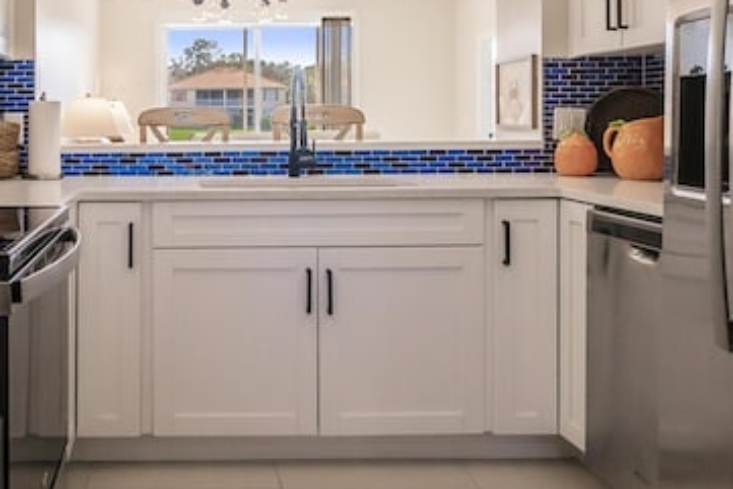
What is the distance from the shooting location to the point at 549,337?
3.06 m

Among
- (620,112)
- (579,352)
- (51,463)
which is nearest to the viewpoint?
(51,463)

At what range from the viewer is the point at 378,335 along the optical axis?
10.1 feet

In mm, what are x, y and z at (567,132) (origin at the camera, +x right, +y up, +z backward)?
(716, 399, -3467)

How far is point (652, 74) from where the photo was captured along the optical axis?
352cm

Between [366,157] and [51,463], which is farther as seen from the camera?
[366,157]

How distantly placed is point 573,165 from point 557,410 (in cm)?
86

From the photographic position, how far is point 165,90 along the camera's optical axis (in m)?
10.00

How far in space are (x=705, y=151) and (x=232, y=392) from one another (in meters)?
1.81

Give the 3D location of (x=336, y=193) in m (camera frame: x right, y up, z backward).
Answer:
(-0.10, 0.16, -3.02)

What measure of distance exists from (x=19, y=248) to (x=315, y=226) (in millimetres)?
1568

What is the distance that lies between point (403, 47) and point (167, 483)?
7.65 meters

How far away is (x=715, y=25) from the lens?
1553 millimetres

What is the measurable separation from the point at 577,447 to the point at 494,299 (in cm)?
51

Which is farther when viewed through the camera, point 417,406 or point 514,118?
point 514,118

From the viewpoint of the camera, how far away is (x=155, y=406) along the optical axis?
120 inches

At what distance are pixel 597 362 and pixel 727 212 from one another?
124 centimetres

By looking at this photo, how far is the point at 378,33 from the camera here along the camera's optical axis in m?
10.00

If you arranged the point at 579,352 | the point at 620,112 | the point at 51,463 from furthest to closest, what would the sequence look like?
the point at 620,112, the point at 579,352, the point at 51,463

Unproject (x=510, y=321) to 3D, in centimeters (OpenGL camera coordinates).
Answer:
(45, -24, -309)

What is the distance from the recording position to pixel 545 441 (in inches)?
125

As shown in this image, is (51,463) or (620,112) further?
(620,112)

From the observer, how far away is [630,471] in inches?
98.7
